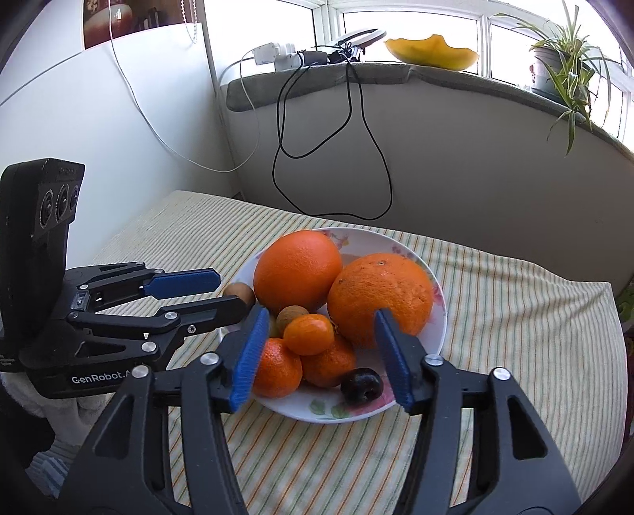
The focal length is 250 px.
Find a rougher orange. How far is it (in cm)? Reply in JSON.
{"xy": [380, 299], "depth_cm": 13.4}
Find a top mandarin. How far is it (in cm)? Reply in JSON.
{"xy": [308, 334], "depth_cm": 13.2}
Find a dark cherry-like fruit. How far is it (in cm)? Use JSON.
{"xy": [361, 386], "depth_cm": 12.2}
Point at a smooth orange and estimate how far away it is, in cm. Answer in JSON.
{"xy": [298, 270], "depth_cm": 17.1}
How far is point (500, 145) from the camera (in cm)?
30.0
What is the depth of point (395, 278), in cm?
14.2
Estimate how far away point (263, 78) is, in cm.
41.8
